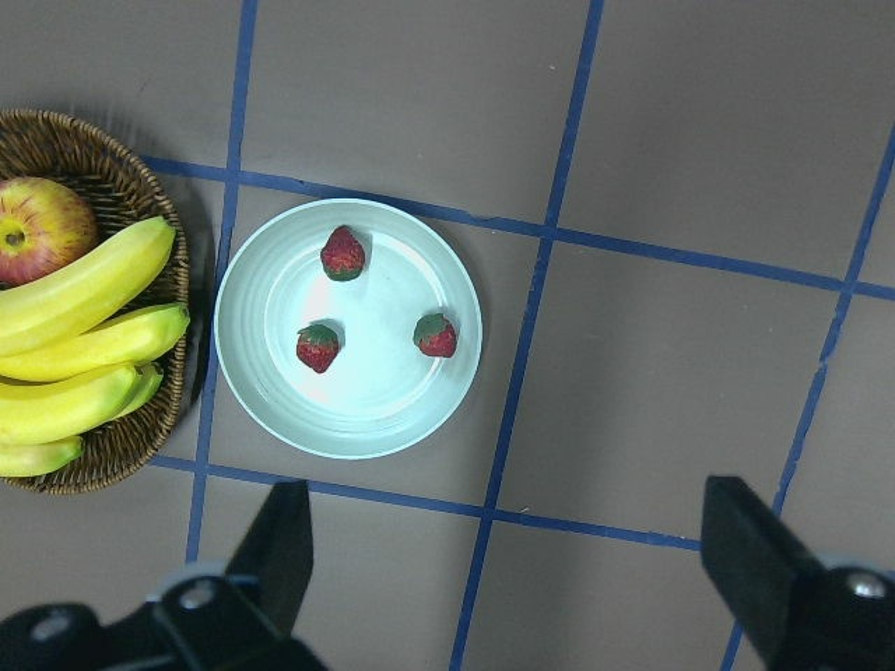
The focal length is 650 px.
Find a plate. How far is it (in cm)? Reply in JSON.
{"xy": [383, 394], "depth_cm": 51.2}
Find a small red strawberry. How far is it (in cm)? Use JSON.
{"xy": [343, 257], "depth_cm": 46.1}
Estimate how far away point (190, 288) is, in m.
0.500
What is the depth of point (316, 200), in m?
0.460
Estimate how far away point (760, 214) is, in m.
0.493
